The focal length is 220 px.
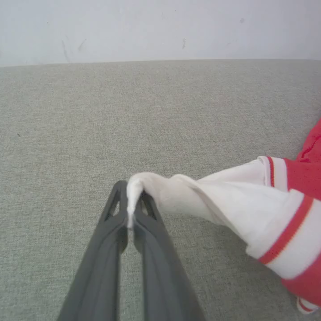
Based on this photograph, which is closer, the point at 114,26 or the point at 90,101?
the point at 90,101

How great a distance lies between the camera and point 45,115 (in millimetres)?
235

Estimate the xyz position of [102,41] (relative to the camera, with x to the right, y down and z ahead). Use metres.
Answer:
(-0.127, -0.264, 0.466)

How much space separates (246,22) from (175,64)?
27.8 centimetres

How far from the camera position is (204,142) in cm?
21.9

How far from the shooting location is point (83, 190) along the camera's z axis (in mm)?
173

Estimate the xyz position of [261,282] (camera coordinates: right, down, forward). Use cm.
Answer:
(6.4, 7.7, 14.5)

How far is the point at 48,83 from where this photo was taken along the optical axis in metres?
0.30

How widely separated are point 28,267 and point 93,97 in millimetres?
204

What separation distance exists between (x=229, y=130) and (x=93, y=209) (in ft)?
0.51

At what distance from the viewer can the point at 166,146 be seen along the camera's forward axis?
21.2cm

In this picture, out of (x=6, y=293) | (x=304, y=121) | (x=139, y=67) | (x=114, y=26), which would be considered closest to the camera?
(x=6, y=293)

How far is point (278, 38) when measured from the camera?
0.55 m

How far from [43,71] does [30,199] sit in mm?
264

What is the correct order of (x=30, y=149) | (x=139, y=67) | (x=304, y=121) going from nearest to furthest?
(x=30, y=149) < (x=304, y=121) < (x=139, y=67)

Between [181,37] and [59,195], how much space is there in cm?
47.2

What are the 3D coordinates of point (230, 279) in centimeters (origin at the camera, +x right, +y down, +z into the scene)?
(4.4, 7.5, 14.4)

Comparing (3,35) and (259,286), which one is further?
(3,35)

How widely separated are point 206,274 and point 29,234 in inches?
4.86

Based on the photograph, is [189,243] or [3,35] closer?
[189,243]

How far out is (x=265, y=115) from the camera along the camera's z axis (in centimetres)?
25.7

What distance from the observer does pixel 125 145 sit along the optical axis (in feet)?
0.68

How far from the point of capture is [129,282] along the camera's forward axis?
0.14 m
